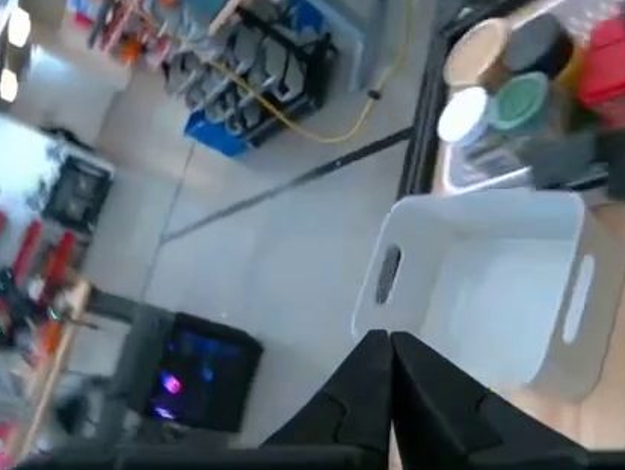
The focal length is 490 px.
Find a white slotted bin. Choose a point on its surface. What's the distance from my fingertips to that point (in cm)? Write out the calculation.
Where the fingertips would meet: at (392, 357), depth: about 11.0 cm
White slotted bin: at (495, 274), depth: about 43.8 cm
Forward = object depth - fingertip depth = 43.8 - 11.0 = 32.8 cm
Right of the fingertips: about 12.4 cm
Down from the fingertips: about -1.7 cm
Distance = sqrt(forward^2 + right^2 + down^2) = sqrt(32.8^2 + 12.4^2 + (-1.7)^2) = 35.1 cm
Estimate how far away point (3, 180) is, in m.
4.914
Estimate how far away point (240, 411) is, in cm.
242.0
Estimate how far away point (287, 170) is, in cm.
308.1
